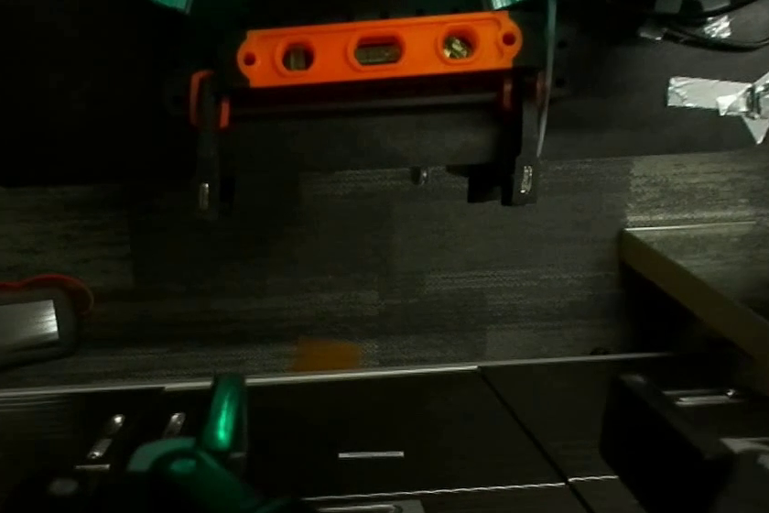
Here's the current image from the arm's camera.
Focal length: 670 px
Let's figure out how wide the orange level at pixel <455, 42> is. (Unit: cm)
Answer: approximately 3.9 centimeters
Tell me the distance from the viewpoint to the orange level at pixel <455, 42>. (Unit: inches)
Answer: approximately 18.2 inches
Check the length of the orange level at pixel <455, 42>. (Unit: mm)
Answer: approximately 196 millimeters
